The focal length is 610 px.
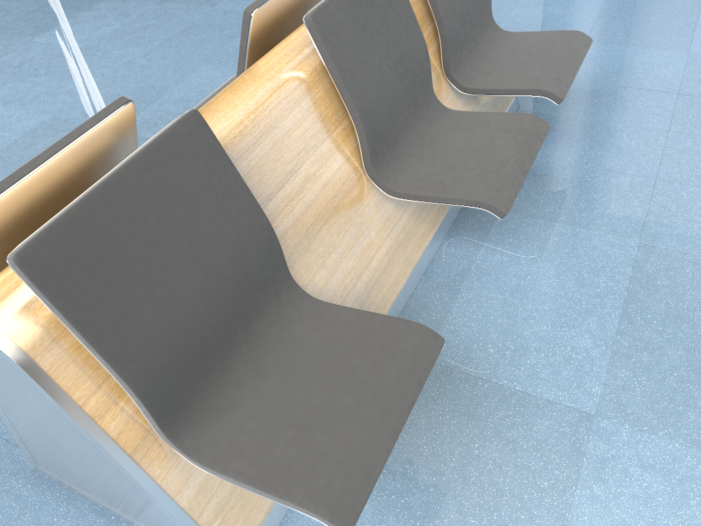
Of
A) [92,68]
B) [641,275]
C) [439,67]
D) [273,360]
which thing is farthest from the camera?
[92,68]

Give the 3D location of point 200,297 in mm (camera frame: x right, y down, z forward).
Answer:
(-308, 71, 1252)

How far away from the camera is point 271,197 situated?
4.99 ft

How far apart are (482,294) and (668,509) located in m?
0.80

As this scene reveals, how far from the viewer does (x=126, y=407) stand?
46.9 inches

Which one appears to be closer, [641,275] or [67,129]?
[641,275]

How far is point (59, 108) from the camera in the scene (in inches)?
131

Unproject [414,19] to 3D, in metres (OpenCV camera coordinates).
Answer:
(0.21, -0.78, 1.95)

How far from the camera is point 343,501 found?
113cm

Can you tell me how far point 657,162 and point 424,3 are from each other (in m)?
1.11

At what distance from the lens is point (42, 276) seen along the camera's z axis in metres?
1.01

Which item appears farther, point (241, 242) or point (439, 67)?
point (439, 67)

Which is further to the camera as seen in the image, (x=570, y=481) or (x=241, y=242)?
(x=570, y=481)

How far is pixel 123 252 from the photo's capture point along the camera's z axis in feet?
3.67

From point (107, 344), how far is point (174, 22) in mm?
3524

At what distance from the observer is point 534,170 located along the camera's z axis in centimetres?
245

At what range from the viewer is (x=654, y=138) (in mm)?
2506

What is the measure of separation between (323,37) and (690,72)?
2.11m

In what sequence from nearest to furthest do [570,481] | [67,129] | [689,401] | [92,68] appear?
[570,481]
[689,401]
[67,129]
[92,68]

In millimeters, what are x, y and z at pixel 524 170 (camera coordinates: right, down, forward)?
(519, -277, 1814)

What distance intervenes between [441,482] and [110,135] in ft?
3.78

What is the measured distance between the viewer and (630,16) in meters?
3.35

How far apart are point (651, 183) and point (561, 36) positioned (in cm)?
67
